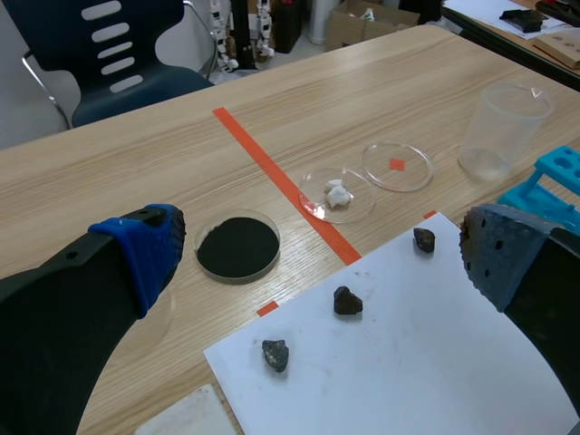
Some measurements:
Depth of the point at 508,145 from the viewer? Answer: Roughly 16 in
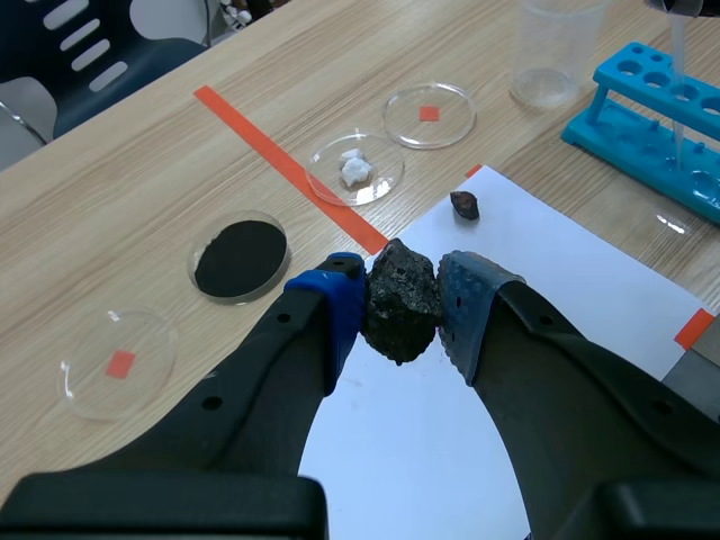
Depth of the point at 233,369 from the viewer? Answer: Roughly 3 in
